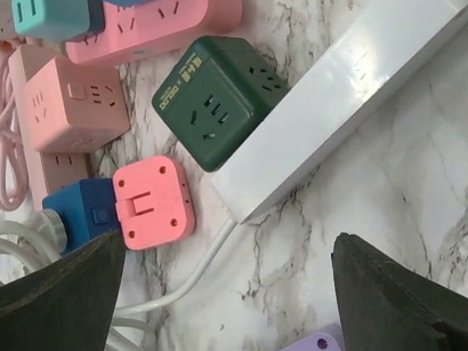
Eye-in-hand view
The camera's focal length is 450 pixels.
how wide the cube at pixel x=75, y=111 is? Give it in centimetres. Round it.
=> Just about 8 centimetres.
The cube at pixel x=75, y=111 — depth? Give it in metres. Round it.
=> The cube at pixel x=75, y=111 sits about 0.34 metres away.
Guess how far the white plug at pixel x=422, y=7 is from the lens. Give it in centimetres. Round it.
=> The depth is 18 centimetres.
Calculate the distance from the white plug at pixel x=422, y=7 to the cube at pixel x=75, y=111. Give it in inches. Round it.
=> roughly 10 inches
